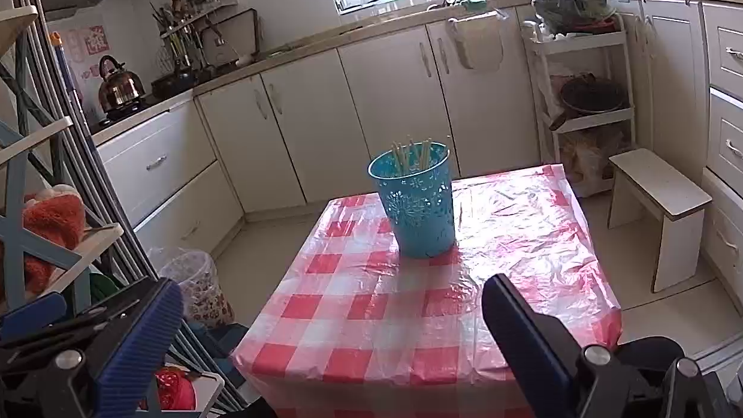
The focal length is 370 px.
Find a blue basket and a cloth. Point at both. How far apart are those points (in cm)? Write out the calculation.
Blue basket: pixel (417, 202), depth: about 53.5 cm
Cloth: pixel (371, 351), depth: about 43.2 cm
Offset across the image: about 20.1 cm
Depth offset = 53.5 - 43.2 = 10.3 cm
Distance = sqrt(offset across the image^2 + depth offset^2) = sqrt(20.1^2 + 10.3^2) = 22.6 cm
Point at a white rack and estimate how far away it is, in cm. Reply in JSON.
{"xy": [537, 51], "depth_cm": 104.6}
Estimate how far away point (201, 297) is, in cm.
112.4
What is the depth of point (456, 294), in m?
0.481
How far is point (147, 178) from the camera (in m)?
1.341
